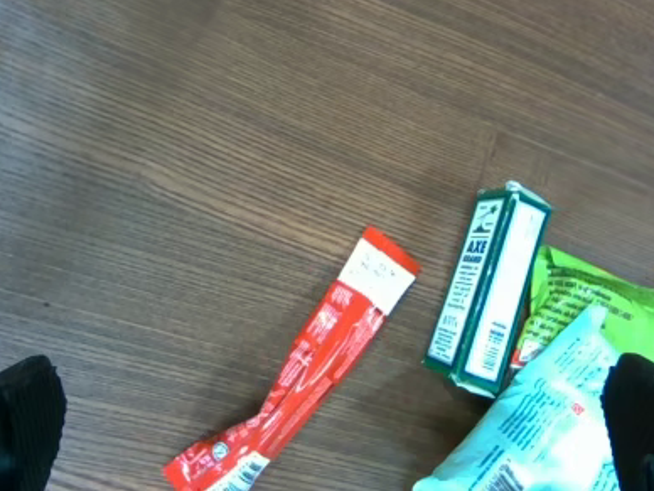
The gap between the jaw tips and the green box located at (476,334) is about 170 mm.
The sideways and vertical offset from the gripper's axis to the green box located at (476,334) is 64 mm right and 96 mm down.
